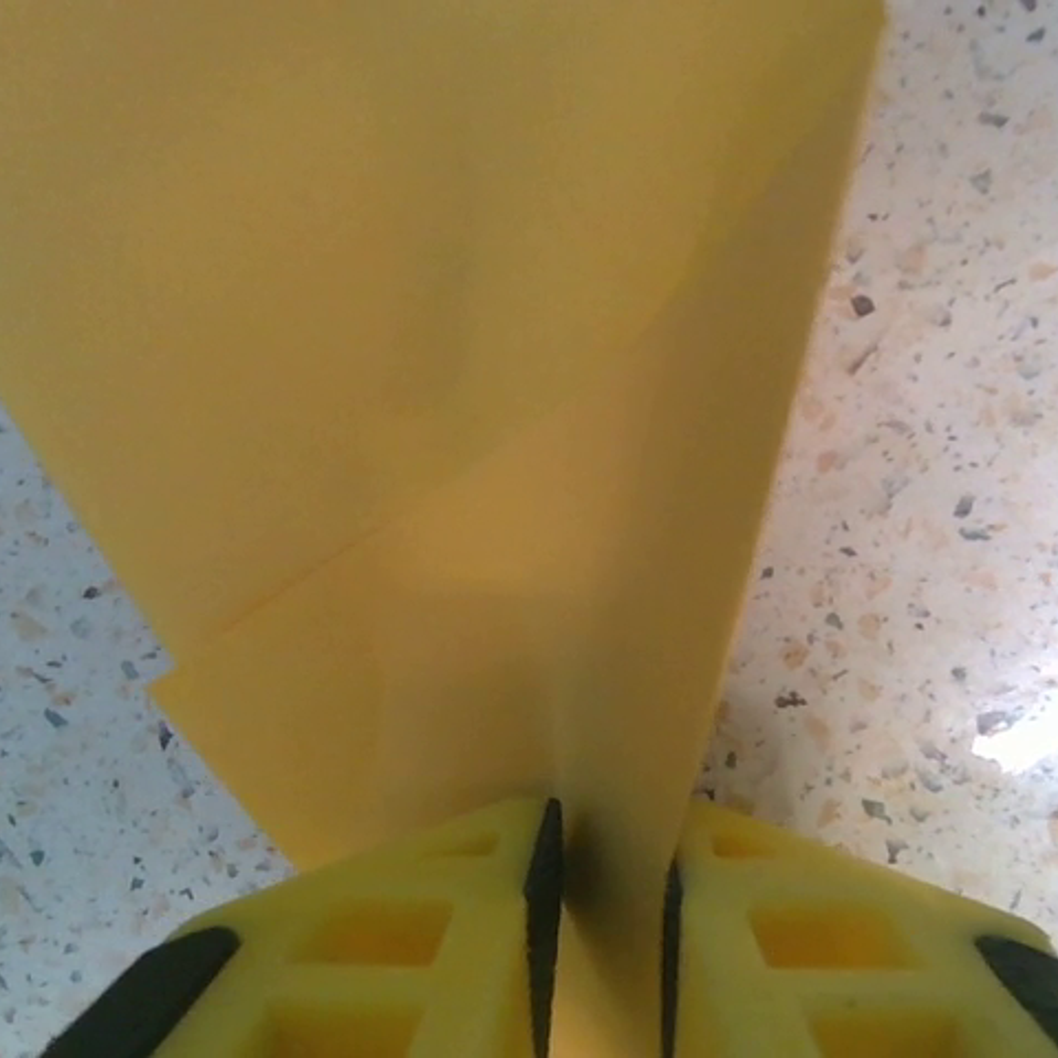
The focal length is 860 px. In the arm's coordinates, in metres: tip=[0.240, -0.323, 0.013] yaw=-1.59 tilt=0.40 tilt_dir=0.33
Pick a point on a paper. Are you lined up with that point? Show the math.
Paper: pixel (441, 375)
Where the gripper would land: (604, 843)
Gap right in the picture ≈ -0.017 m
Gap up in the picture ≈ 0.050 m
Picture right, in the arm's axes = (cos(yaw), sin(yaw)) = (cos(-1.59), sin(-1.59)) = (-0.019, -1.000)
Picture up, in the arm's axes = (-sin(yaw), cos(yaw)) = (1.000, -0.019)
Move = gap right × picture right + gap up × picture up = -0.017 × (-0.019, -1.000) + 0.050 × (1.000, -0.019) = (0.050, 0.016) m
New position = tip + move = (0.240, -0.323) + (0.050, 0.016) = (0.290, -0.307) m
Length of the move = √(0.050² + 0.016²) = 0.052 m
Lined up (within 0.02 m)? 0.052 ≥ 0.02, so no
